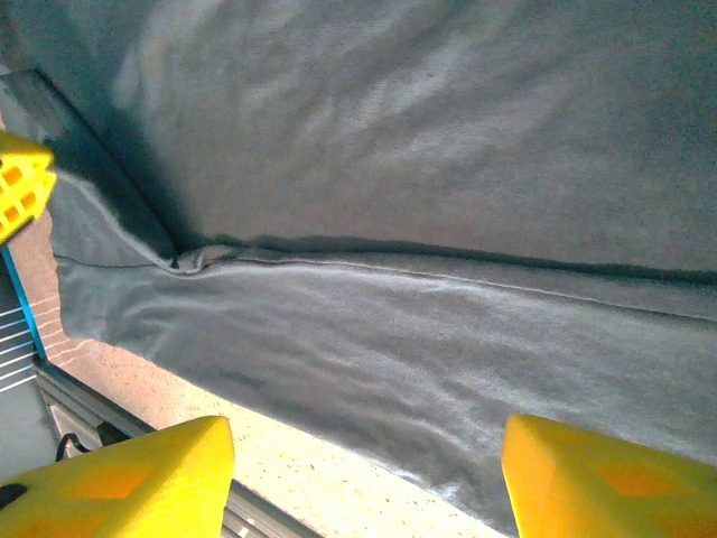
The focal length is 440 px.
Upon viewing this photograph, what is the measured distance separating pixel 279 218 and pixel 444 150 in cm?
10.5

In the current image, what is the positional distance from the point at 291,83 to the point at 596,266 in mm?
155

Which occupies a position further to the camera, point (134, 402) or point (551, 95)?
point (134, 402)

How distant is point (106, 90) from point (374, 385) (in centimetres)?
27.1

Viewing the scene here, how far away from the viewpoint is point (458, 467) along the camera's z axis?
224 mm

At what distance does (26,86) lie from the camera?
1.215 ft

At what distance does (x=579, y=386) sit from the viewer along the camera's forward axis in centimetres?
17.3

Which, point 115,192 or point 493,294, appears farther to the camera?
point 115,192

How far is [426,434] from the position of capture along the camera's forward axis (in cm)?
23.0

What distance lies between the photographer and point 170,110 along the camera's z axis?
0.267 m

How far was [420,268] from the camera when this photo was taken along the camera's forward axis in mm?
198

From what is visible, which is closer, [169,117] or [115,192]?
[169,117]

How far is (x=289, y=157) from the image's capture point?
223 mm

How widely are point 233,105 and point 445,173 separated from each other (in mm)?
127

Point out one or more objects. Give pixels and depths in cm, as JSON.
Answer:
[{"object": "grey cloth", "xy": [392, 168], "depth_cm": 19.1}]

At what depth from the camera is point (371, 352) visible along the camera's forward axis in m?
0.234

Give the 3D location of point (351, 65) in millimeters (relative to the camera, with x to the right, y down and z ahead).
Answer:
(-4, -89, 186)

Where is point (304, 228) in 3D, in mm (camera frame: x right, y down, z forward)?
(-30, -24, 234)
